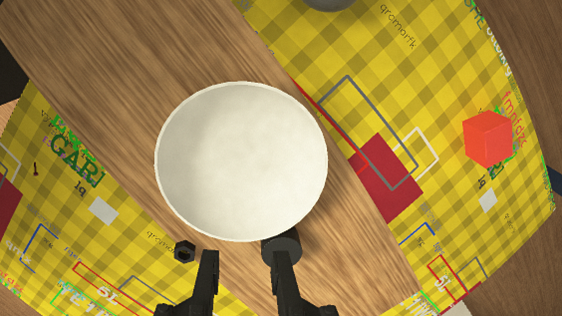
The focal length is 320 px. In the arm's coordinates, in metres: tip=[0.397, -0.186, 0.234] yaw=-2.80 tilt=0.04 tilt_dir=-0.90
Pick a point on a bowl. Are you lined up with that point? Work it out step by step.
Bowl: pixel (240, 161)
Spot straight below the gripper: (245, 149)
Offset right in the image ≈ -0.005 m
Offset up in the image ≈ -0.014 m
Image right, in the arm's axes = (cos(yaw), sin(yaw)) = (cos(-2.80), sin(-2.80)) = (-0.942, -0.335)
Image up, in the arm's axes = (-sin(yaw), cos(yaw)) = (0.335, -0.942)
Move = offset right × image right + offset up × image up = -0.005 × (-0.942, -0.335) + (-0.014) × (0.335, -0.942) = (0.000, 0.015) m
Goal = tip + move = (0.397, -0.186) + (0.000, 0.015) = (0.397, -0.171) m
Length of the move = √(0.000² + 0.015²) = 0.015 m
Lined up (within 0.02 m)? 0.015 < 0.02, so yes
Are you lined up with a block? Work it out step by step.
Block: pixel (487, 138)
Spot straight below the gripper: (245, 149)
Offset right in the image ≈ 0.273 m
Offset up in the image ≈ 0.040 m
Image right, in the arm's axes = (cos(yaw), sin(yaw)) = (cos(-2.80), sin(-2.80)) = (-0.942, -0.335)
Image up, in the arm's axes = (-sin(yaw), cos(yaw)) = (0.335, -0.942)
Move = offset right × image right + offset up × image up = 0.273 × (-0.942, -0.335) + 0.040 × (0.335, -0.942) = (-0.244, -0.129) m
Goal = tip + move = (0.397, -0.186) + (-0.244, -0.129) = (0.153, -0.315) m
Length of the move = √((-0.244)² + (-0.129)²) = 0.276 m
Lined up (within 0.02 m)? 0.276 ≥ 0.02, so no
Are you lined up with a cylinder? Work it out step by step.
Cylinder: pixel (282, 243)
Spot straight below the gripper: (245, 149)
Offset right in the image ≈ 0.045 m
Offset up in the image ≈ -0.101 m
Image right, in the arm's axes = (cos(yaw), sin(yaw)) = (cos(-2.80), sin(-2.80)) = (-0.942, -0.335)
Image up, in the arm's axes = (-sin(yaw), cos(yaw)) = (0.335, -0.942)
Move = offset right × image right + offset up × image up = 0.045 × (-0.942, -0.335) + (-0.101) × (0.335, -0.942) = (-0.076, 0.080) m
Goal = tip + move = (0.397, -0.186) + (-0.076, 0.080) = (0.321, -0.106) m
Length of the move = √((-0.076)² + 0.080²) = 0.110 m
Lined up (within 0.02 m)? 0.110 ≥ 0.02, so no
